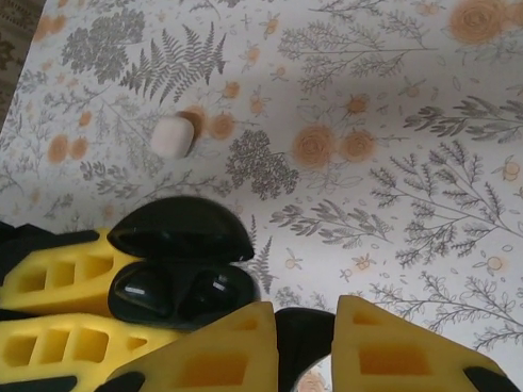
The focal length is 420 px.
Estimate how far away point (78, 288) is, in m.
0.145
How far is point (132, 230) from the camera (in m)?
0.128
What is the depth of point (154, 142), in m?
0.435
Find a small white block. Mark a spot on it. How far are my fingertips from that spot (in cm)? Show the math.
Where the fingertips would meet: pixel (302, 322), depth ≈ 9.3 cm
Small white block: pixel (174, 132), depth ≈ 42.5 cm
Forward = object depth - fingertip depth = 42.5 - 9.3 = 33.2 cm
Right of the fingertips ≈ -12.7 cm
Down from the fingertips ≈ -6.7 cm
Total distance = sqrt(forward^2 + right^2 + down^2) = sqrt(33.2^2 + (-12.7)^2 + (-6.7)^2) = 36.2 cm
